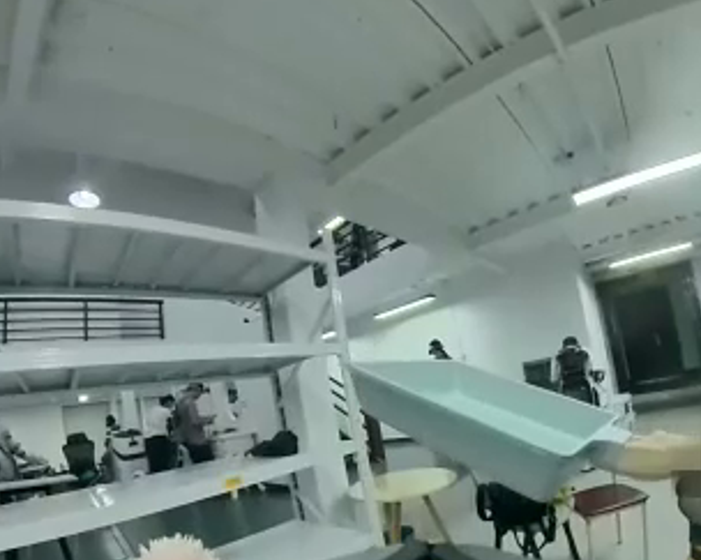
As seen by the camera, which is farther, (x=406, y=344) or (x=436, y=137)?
(x=406, y=344)

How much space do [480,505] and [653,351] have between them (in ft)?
18.320

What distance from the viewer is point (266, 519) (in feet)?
8.887

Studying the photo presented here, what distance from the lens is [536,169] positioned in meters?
2.801

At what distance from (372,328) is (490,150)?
378.5 centimetres

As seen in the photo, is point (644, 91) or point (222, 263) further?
point (644, 91)

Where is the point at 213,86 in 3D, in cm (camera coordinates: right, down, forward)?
(-74.4, -105.6, 185.3)

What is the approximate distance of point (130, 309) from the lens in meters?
6.384

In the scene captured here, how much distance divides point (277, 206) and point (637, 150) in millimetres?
2943

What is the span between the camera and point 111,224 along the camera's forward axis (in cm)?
104.4

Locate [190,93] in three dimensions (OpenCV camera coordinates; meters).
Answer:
(-0.874, -1.035, 1.861)

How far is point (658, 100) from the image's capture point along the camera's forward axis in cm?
189.4

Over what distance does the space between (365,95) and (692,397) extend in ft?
21.586

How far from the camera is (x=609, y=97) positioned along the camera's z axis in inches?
77.48

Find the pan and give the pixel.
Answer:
(480, 415)

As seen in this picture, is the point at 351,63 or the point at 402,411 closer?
the point at 402,411

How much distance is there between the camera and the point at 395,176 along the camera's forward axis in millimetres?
2836

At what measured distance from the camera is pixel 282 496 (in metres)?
3.348
